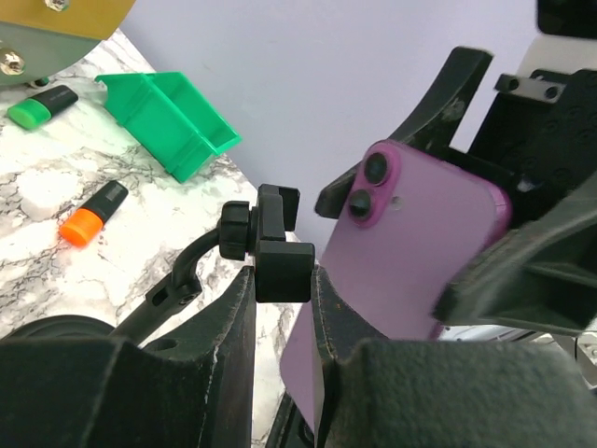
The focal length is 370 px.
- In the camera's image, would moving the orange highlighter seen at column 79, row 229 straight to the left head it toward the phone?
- no
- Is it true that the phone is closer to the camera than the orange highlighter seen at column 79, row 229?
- yes
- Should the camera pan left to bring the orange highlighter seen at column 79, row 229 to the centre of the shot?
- yes
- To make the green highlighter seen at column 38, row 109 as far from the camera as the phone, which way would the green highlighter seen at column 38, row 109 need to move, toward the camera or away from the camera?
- toward the camera
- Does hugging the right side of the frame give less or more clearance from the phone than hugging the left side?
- less
